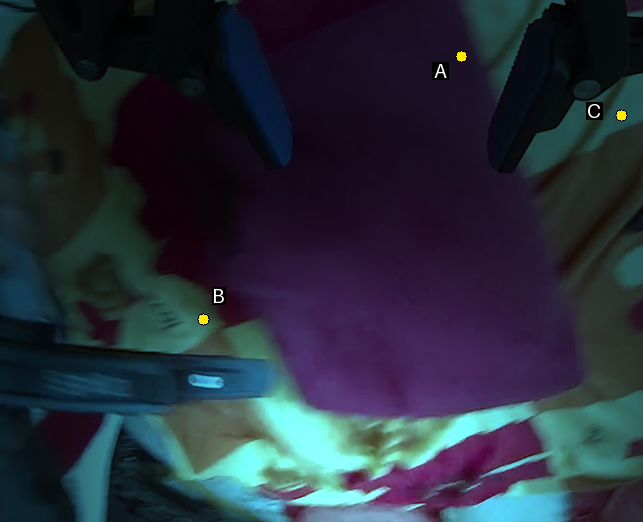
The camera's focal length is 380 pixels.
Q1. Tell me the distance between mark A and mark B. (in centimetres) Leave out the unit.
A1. 32.8

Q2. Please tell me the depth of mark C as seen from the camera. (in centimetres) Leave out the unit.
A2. 16.9

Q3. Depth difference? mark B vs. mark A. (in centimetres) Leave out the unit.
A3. 22.4

